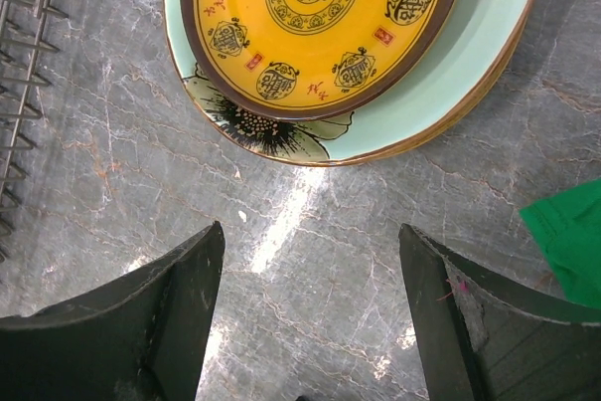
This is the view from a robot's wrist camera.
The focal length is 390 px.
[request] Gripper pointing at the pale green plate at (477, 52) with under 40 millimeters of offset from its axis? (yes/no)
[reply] No.
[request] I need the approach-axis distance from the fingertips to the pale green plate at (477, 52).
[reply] Around 6.7 centimeters.
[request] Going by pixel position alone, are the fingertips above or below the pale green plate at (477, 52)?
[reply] Below.
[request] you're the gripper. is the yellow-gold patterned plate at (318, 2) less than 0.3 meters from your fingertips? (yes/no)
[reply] Yes.
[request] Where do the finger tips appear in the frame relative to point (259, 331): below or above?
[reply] Above.
